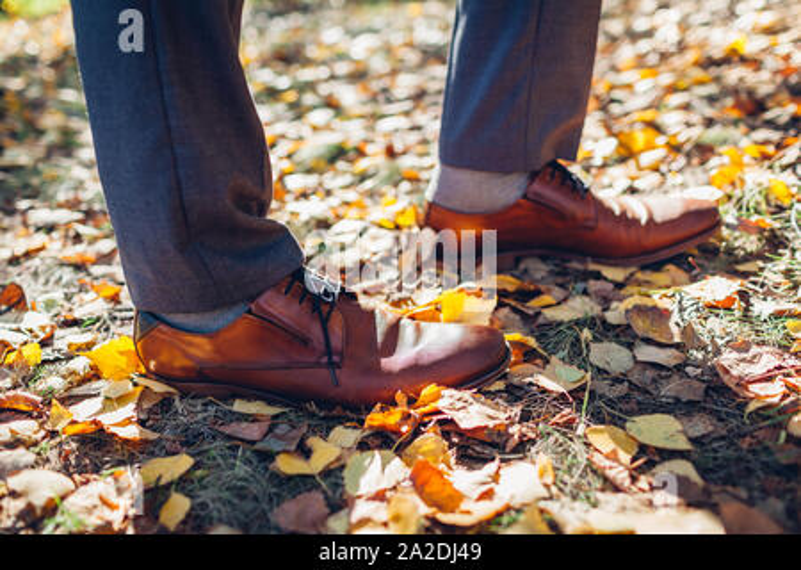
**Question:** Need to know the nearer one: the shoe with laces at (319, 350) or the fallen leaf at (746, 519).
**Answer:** The fallen leaf.

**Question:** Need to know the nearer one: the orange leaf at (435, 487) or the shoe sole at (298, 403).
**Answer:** The orange leaf.

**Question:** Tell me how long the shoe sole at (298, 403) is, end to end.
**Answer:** 299 mm.

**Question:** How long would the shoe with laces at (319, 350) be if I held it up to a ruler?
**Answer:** 302 mm.

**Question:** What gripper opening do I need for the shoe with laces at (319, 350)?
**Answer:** 99 mm.

